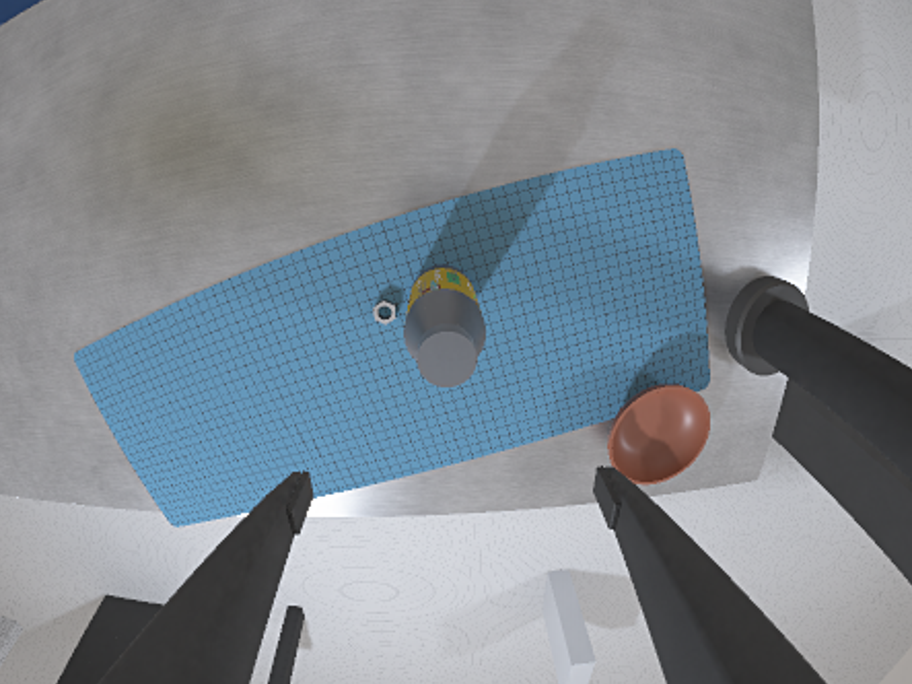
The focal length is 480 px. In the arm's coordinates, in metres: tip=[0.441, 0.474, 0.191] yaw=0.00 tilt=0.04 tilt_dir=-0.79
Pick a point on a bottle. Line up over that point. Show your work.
Bottle: pixel (445, 316)
Where the gripper would land: (443, 339)
Error right in the picture: about 0.001 m
Error up in the picture: about 0.005 m
Picture right, in the arm's axes = (cos(yaw), sin(yaw)) = (cos(0.00), sin(0.00)) = (1.000, 0.000)
Picture up, in the arm's axes = (-sin(yaw), cos(yaw)) = (0.000, 1.000)
Move = error right * picture right + error up * picture up = 0.001 * (1.000, 0.000) + 0.005 * (0.000, 1.000) = (0.001, 0.005) m
Goal = tip + move = (0.441, 0.474) + (0.001, 0.005) = (0.442, 0.479) m
Distance to move = sqrt(0.001^2 + 0.005^2) = 0.005 m
Lined up before the move (within 0.02 m)? 0.005 < 0.02, so yes
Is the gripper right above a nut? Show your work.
Nut: pixel (379, 316)
Where the gripper would land: (443, 339)
Error right in the picture: about -0.046 m
Error up in the picture: about -0.024 m, after correcting for the viewing angle (in raw pixels, the point is above the landing spot)
Picture right, in the arm's axes = (cos(yaw), sin(yaw)) = (cos(0.00), sin(0.00)) = (1.000, 0.000)
Picture up, in the arm's axes = (-sin(yaw), cos(yaw)) = (0.000, 1.000)
Move = error right * picture right + error up * picture up = -0.046 * (1.000, 0.000) + (-0.024) * (0.000, 1.000) = (-0.046, -0.024) m
Goal = tip + move = (0.441, 0.474) + (-0.046, -0.024) = (0.395, 0.450) m
Distance to move = sqrt((-0.046)^2 + (-0.024)^2) = 0.052 m
Lined up (within 0.02 m)? 0.052 >= 0.02, so no
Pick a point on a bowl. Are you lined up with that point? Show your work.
Bowl: pixel (659, 433)
Where the gripper would land: (443, 339)
Error right in the picture: about 0.197 m
Error up in the picture: about -0.140 m
Picture right, in the arm's axes = (cos(yaw), sin(yaw)) = (cos(0.00), sin(0.00)) = (1.000, 0.000)
Picture up, in the arm's axes = (-sin(yaw), cos(yaw)) = (0.000, 1.000)
Move = error right * picture right + error up * picture up = 0.197 * (1.000, 0.000) + (-0.140) * (0.000, 1.000) = (0.197, -0.140) m
Goal = tip + move = (0.441, 0.474) + (0.197, -0.140) = (0.638, 0.334) m
Distance to move = sqrt(0.197^2 + (-0.140)^2) = 0.242 m
Lined up (within 0.02 m)? 0.242 >= 0.02, so no
